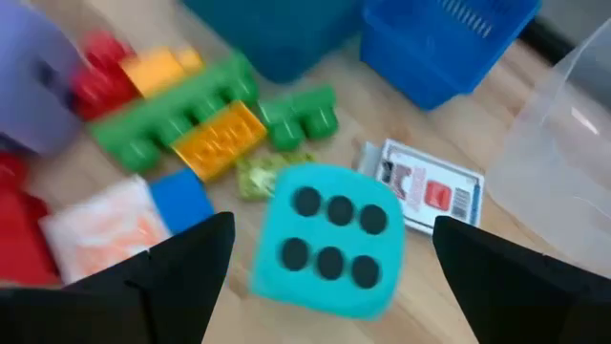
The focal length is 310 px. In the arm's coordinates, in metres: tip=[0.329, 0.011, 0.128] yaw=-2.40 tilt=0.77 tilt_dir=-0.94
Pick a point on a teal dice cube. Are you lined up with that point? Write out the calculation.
Teal dice cube: pixel (329, 239)
Where the gripper would land if it went straight down: (314, 253)
Gap right in the image ≈ 0.008 m
Gap up in the image ≈ 0.007 m
Image right, in the arm's axes = (cos(yaw), sin(yaw)) = (cos(-2.40), sin(-2.40)) = (-0.737, -0.675)
Image up, in the arm's axes = (-sin(yaw), cos(yaw)) = (0.675, -0.737)
Move = gap right * image right + gap up * image up = 0.008 * (-0.737, -0.675) + 0.007 * (0.675, -0.737) = (-0.001, -0.011) m
New position = tip + move = (0.329, 0.011) + (-0.001, -0.011) = (0.328, 0.000) m
Length of the move = sqrt((-0.001)^2 + (-0.011)^2) = 0.011 m
Lined up (within 0.02 m)? 0.011 < 0.02, so yes
